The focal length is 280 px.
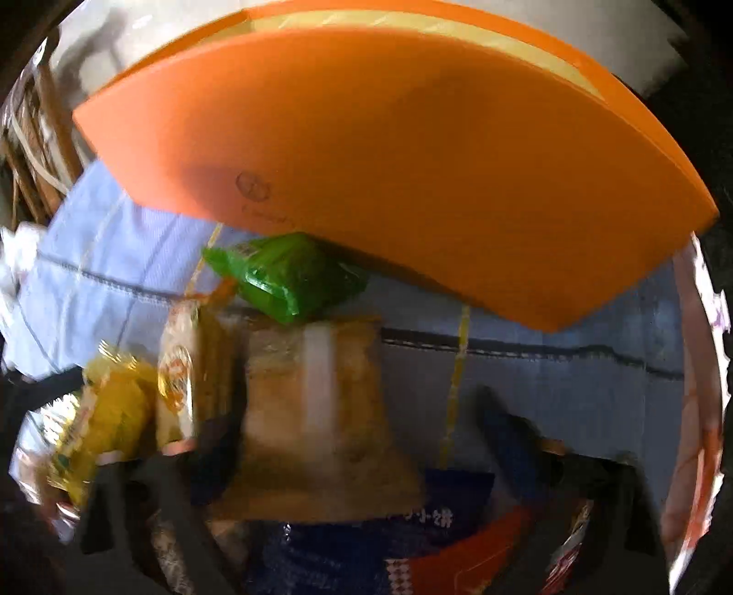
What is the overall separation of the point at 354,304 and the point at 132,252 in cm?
15.6

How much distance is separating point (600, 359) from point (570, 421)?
41mm

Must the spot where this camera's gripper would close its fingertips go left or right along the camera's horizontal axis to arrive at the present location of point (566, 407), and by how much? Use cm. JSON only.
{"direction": "right", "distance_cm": 9.5}

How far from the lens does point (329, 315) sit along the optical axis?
0.125m

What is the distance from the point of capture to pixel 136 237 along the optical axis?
14.1 cm

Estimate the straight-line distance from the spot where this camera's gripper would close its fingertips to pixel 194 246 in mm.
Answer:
126

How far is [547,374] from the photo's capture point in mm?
115

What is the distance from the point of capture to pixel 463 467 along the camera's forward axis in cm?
10.4

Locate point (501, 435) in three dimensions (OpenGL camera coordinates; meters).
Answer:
(0.043, -0.042, -0.079)

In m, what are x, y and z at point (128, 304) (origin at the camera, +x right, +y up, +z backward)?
(-0.144, 0.001, -0.123)

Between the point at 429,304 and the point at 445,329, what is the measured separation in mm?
14

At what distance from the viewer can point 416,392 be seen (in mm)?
115

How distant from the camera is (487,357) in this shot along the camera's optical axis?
11.9 cm

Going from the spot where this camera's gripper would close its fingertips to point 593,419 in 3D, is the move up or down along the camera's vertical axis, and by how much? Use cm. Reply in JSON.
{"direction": "down", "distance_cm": 2.3}

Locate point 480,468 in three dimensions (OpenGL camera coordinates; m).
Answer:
(0.048, -0.071, -0.102)

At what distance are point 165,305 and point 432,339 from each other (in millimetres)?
140

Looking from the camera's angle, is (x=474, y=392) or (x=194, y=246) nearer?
(x=474, y=392)

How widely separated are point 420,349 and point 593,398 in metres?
0.102

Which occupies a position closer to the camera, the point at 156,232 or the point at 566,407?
the point at 566,407

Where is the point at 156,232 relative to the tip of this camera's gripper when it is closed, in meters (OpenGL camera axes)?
(-0.143, 0.085, -0.014)

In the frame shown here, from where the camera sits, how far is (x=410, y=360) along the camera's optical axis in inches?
4.70

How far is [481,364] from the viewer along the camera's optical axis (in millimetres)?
118

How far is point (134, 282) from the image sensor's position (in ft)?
0.423

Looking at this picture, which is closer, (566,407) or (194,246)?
(566,407)

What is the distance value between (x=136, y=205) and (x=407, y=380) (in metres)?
0.228
